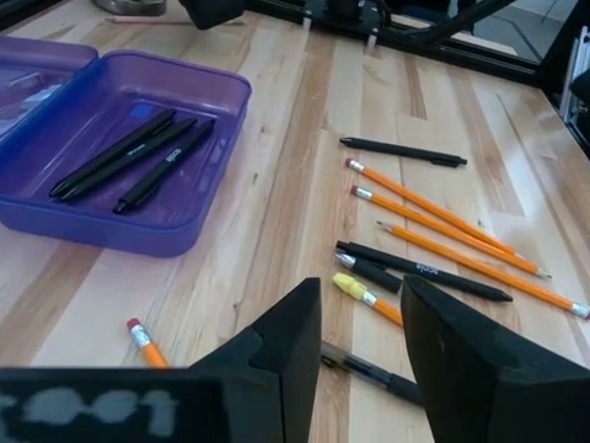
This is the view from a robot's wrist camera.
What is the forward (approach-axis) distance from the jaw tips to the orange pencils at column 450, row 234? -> About 23.4 centimetres.
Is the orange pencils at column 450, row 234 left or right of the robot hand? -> Right.
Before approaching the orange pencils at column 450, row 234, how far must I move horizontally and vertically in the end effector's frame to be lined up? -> Right: 9.6 centimetres, down: 7.3 centimetres.
